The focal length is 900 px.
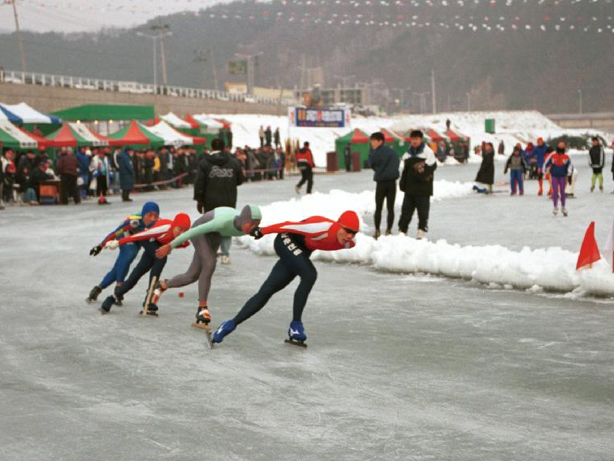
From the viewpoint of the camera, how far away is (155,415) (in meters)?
5.56

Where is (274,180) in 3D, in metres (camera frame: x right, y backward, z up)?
(-1.55, -42.61, 2.34)

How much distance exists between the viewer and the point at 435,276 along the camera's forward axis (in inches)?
475

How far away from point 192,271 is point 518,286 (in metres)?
4.30

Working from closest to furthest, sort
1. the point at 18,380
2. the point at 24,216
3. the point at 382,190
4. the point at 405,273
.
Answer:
1. the point at 18,380
2. the point at 405,273
3. the point at 382,190
4. the point at 24,216

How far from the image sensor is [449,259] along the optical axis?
11985mm

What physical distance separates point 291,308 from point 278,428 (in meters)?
4.42

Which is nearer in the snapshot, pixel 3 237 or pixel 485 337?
pixel 485 337

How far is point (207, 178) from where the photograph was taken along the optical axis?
1241 centimetres

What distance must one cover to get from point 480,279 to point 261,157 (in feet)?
106

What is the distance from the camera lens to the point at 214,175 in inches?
488

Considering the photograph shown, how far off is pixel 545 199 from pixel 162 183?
50.8 feet

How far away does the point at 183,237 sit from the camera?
7.79 meters

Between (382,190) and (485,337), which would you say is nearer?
(485,337)

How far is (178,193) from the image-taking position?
32945mm

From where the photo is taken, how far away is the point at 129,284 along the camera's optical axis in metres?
9.36

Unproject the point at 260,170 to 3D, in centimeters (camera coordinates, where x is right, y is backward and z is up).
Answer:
(-218, -4216, 281)

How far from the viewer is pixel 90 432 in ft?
17.1

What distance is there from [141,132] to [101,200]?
957 cm

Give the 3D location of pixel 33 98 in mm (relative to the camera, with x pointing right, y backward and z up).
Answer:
(-19494, -64205, 9385)

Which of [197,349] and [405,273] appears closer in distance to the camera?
[197,349]

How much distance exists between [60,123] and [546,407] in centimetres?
3080

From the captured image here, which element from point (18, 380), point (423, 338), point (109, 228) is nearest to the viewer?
point (18, 380)
